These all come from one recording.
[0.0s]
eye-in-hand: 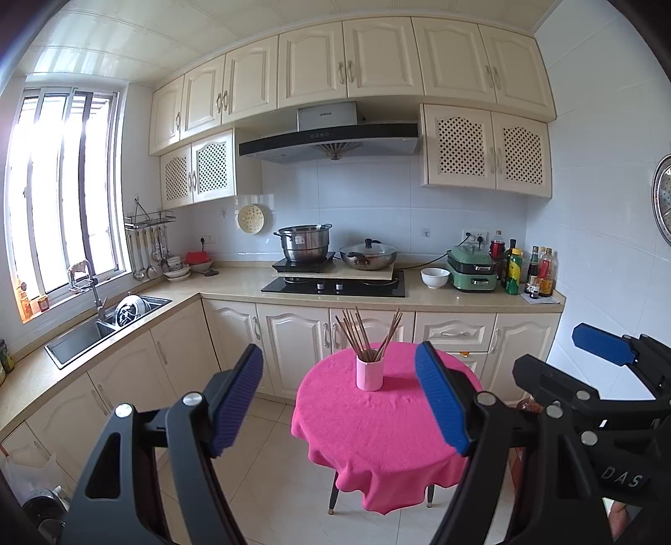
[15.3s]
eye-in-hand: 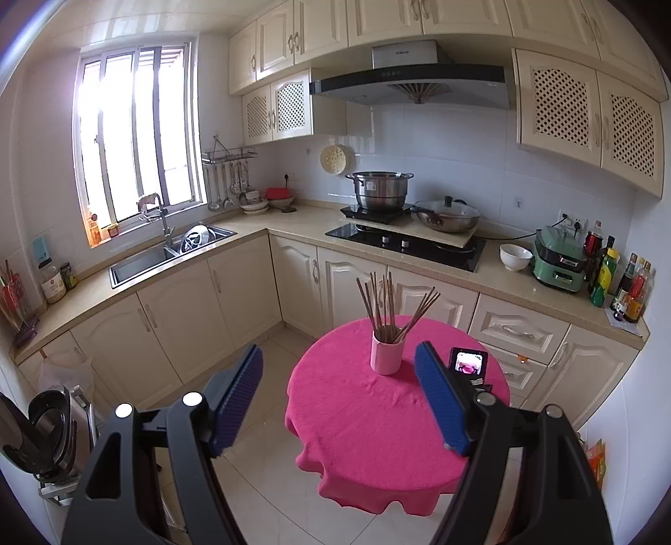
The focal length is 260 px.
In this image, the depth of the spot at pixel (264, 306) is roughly 1.67m.
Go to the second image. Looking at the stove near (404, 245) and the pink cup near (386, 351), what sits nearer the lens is the pink cup.
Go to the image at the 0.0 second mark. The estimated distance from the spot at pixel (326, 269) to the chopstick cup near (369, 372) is 0.80m.
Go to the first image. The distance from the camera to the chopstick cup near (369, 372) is 0.70m.
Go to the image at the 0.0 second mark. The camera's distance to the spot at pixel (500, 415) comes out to 0.06m.
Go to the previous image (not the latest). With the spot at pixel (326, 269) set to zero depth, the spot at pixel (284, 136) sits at -0.34m.
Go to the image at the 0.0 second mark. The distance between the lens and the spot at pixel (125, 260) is 1.34m.
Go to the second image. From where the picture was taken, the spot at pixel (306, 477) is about 0.92m away.
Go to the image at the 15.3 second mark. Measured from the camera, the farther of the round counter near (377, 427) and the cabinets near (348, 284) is the cabinets.
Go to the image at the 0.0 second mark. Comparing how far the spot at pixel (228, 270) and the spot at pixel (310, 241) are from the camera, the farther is the spot at pixel (228, 270).
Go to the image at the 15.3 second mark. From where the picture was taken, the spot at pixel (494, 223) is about 1.19m away.
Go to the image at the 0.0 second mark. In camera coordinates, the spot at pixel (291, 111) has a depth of 1.15m.
